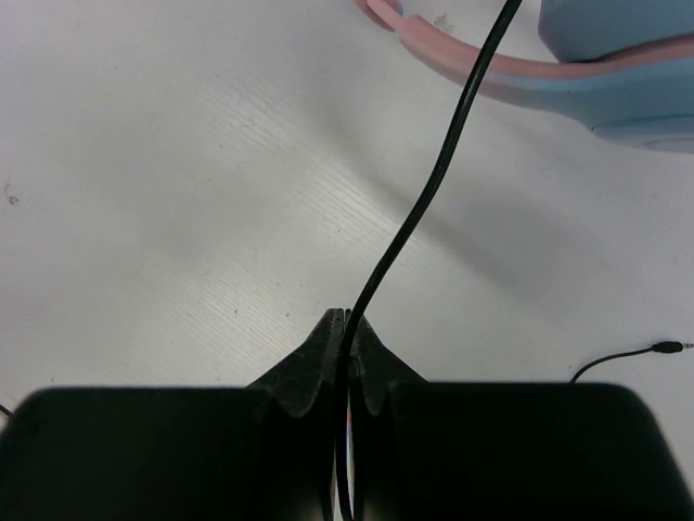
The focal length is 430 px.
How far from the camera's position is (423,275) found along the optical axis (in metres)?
0.319

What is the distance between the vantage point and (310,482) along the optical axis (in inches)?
2.33

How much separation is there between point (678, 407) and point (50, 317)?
1.585 feet

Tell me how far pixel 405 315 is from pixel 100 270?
0.777 feet

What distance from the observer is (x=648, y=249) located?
313mm

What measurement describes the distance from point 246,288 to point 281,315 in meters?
0.033

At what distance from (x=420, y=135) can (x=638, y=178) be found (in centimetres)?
16.4

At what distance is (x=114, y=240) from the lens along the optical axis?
32.8 centimetres

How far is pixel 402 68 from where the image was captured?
1.039 ft

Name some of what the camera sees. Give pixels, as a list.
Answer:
- ear cup (618, 45)
- thin black cable (434, 175)

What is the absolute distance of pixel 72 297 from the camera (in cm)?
33.0

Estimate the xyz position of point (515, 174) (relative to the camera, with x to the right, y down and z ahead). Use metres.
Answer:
(0.128, -0.063, 0.315)

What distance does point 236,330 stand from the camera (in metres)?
0.326

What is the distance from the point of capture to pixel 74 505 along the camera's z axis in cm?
2.9

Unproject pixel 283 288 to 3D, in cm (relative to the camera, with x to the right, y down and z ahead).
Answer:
(-4.5, 2.2, 32.4)
